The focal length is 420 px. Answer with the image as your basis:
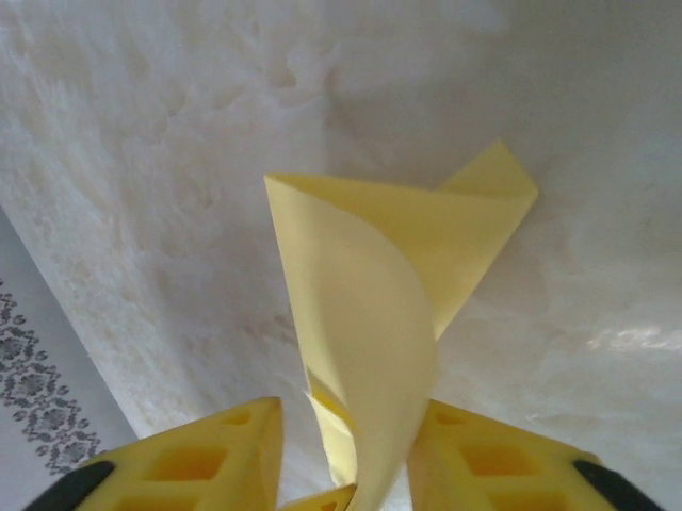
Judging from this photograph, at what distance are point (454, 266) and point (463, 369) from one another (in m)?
0.051

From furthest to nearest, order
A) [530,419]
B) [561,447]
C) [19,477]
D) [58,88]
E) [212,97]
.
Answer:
1. [19,477]
2. [58,88]
3. [212,97]
4. [530,419]
5. [561,447]

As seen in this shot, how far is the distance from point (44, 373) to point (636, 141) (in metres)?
0.721

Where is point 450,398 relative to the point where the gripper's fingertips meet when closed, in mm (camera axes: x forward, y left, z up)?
(65, -41, -17)

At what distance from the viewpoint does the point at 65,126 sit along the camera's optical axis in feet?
0.934

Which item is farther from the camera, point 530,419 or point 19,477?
point 19,477

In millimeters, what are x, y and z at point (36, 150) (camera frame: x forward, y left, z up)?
(346, 254, 92)

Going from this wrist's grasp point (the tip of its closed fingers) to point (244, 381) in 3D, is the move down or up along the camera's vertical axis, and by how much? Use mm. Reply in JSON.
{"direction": "down", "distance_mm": 45}

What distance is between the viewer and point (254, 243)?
19.8cm

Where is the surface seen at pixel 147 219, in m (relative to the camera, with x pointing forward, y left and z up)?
(0.265, 0.123, 0.026)

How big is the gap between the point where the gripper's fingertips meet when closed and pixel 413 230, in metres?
0.049

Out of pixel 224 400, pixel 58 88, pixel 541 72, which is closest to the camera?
pixel 541 72

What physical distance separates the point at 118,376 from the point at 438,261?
0.530 meters

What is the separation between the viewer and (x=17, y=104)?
32.7 cm

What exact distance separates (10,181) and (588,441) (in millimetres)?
561

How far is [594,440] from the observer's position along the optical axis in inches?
4.97

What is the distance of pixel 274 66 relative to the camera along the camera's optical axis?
0.470 ft

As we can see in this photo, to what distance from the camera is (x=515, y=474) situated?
0.070m

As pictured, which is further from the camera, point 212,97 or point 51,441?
point 51,441

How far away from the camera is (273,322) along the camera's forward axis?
0.717ft

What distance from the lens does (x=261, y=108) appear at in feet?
0.511

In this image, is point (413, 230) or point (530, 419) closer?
point (413, 230)

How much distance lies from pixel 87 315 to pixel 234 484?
0.508m

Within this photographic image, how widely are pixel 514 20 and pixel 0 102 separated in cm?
42.5

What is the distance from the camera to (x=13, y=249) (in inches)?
22.89

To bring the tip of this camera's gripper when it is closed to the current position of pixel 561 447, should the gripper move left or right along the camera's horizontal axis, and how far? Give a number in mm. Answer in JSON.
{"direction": "right", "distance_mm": 35}

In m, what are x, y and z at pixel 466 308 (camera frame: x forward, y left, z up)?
(0.136, -0.040, -0.016)
